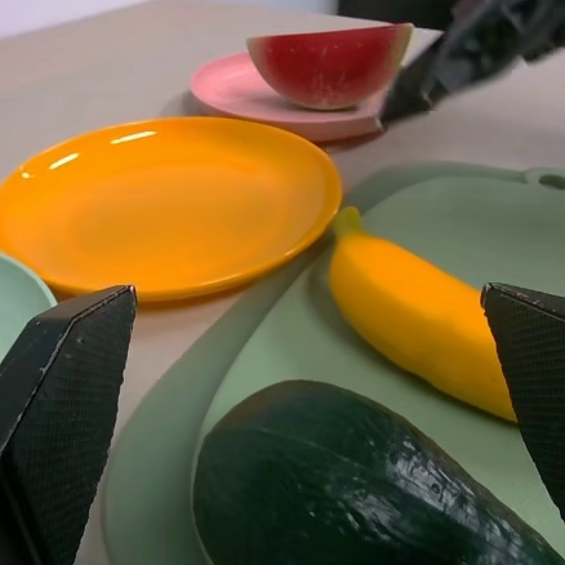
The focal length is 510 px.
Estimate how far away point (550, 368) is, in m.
0.08
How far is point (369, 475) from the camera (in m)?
0.11
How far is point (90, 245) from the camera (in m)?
0.28
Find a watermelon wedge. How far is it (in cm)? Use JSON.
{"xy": [329, 71], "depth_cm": 35.9}
